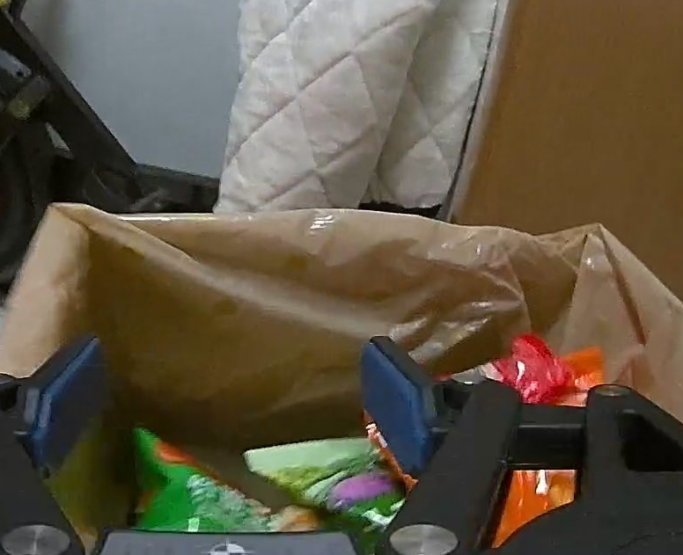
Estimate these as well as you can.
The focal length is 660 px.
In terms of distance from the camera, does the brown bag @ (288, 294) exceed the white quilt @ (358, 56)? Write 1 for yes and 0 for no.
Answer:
0
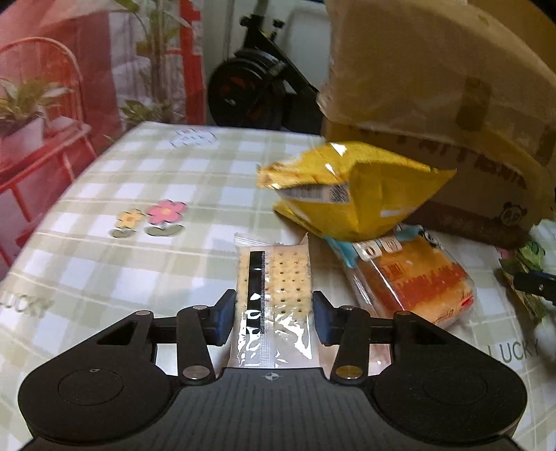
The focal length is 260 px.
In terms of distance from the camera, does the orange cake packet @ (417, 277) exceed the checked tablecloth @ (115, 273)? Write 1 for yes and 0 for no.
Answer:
0
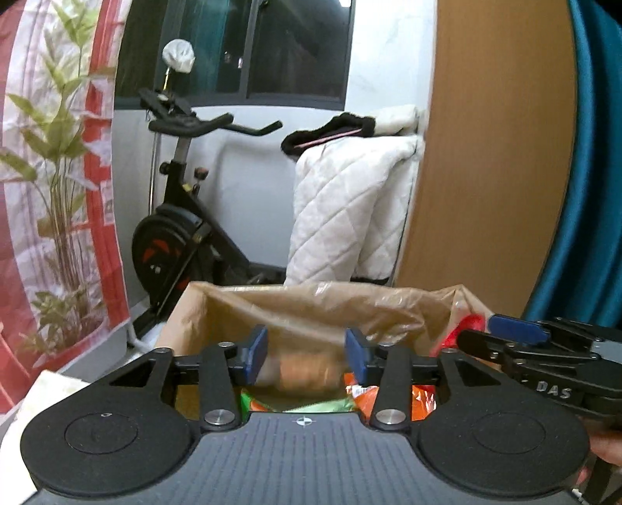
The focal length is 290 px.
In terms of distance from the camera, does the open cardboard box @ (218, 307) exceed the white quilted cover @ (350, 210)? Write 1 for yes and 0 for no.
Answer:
0
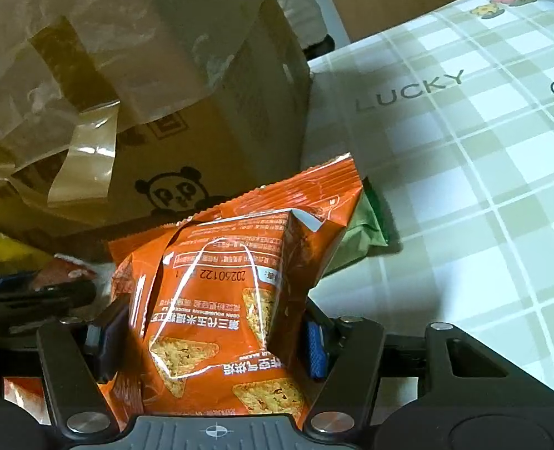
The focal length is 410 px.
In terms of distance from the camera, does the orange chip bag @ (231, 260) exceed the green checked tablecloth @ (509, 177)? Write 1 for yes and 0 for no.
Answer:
0
